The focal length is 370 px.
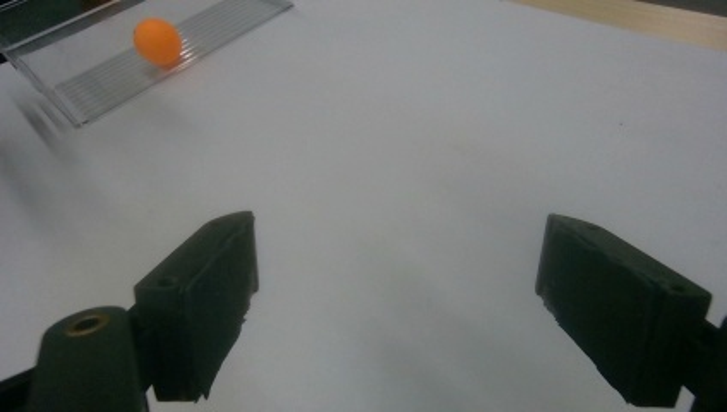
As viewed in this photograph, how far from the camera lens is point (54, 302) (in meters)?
0.21

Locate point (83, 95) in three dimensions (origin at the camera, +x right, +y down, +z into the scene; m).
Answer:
(-0.263, -0.106, 0.349)

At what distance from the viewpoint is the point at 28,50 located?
1.111 feet

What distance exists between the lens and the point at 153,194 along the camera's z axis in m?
0.26

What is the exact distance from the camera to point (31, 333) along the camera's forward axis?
20.3cm

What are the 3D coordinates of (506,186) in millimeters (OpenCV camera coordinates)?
(87, -13, 224)

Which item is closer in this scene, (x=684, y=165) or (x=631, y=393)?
(x=631, y=393)

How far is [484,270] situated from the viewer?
0.19m

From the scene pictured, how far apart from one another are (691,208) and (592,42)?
6.69 inches

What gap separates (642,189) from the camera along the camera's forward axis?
0.21 meters

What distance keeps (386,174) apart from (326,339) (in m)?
0.11

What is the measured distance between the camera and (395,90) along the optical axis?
0.967ft

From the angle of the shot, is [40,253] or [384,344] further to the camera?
[40,253]

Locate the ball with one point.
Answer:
(158, 42)

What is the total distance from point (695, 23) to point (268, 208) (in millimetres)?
375

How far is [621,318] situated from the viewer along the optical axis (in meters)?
0.07

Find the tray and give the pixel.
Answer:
[218,24]

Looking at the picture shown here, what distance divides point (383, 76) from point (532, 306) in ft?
0.70
